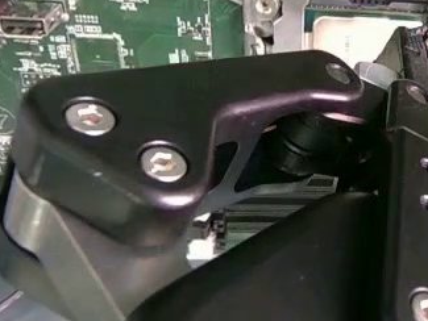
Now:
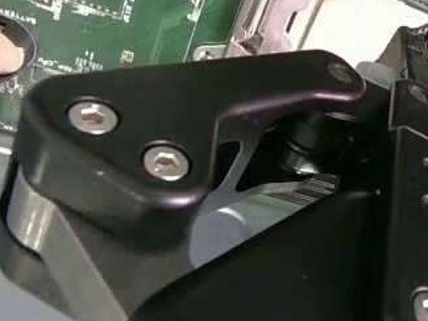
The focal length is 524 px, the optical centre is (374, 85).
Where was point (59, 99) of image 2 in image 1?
on the gripper
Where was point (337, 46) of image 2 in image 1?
hidden
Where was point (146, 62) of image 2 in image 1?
hidden
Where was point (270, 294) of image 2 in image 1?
on the gripper
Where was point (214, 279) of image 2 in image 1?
on the gripper
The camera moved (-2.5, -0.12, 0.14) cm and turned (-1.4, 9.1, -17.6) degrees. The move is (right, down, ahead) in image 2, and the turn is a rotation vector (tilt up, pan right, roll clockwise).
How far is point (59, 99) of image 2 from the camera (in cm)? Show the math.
In image 1: it moves with the camera, so can't triangulate
Depth by eye ≈ 7.3 cm
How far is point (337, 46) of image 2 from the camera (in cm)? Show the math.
In image 1: hidden, so can't triangulate
Depth by eye ≈ 17.9 cm
